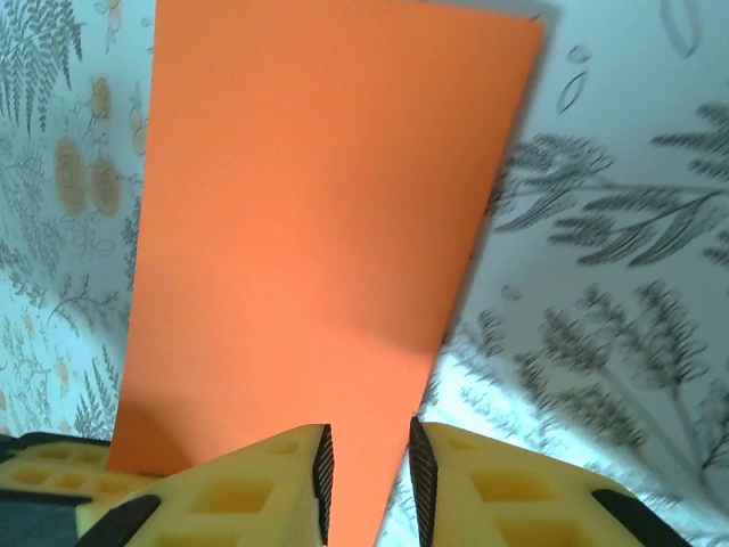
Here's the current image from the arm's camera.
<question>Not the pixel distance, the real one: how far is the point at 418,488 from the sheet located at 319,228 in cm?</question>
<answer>6.7 cm</answer>
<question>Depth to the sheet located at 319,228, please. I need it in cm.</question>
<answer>11.9 cm</answer>
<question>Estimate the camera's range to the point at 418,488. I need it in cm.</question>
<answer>8.7 cm</answer>
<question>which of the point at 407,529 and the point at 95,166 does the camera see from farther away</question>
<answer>the point at 95,166</answer>
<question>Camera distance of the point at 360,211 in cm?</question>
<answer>11.4 cm</answer>
